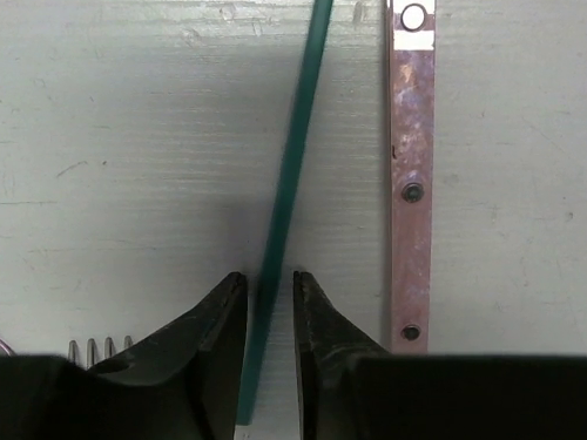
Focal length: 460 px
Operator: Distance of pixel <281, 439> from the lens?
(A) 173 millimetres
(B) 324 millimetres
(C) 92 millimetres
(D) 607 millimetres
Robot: (A) 173 millimetres
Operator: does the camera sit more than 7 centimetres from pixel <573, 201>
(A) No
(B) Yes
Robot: (B) Yes
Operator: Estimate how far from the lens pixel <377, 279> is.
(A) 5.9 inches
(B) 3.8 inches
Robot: (A) 5.9 inches
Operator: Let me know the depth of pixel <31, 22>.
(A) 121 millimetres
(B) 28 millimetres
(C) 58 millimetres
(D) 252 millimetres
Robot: (A) 121 millimetres
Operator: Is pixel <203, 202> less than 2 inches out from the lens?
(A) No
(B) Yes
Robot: (A) No
